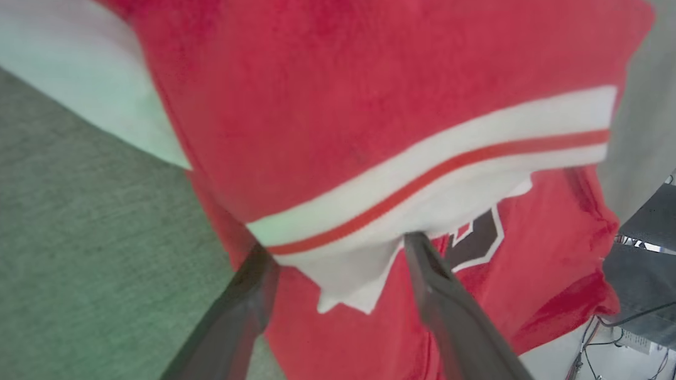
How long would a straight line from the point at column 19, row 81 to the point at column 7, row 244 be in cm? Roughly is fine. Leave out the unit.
4
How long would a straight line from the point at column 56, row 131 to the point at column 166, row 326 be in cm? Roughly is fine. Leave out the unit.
6
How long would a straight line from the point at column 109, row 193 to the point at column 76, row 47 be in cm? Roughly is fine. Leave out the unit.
3
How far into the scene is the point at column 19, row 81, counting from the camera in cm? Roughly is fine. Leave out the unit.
7
